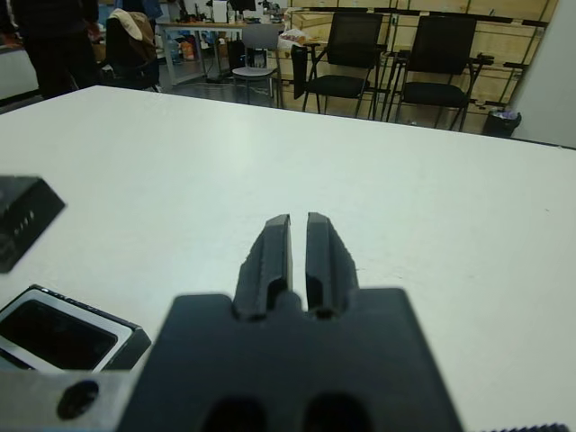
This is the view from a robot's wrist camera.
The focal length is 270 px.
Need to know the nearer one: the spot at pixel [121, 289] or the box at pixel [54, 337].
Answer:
The box at pixel [54, 337] is the nearer one.
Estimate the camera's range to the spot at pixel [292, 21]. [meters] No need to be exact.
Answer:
The camera is 2.68 meters from the spot at pixel [292, 21].
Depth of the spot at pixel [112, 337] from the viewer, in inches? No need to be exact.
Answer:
7 inches, roughly.
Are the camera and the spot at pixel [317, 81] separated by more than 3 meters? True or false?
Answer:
false
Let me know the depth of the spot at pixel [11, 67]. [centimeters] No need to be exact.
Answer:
278 centimeters.
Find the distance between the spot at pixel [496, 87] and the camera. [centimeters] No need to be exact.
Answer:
It's roughly 210 centimeters from the lens.
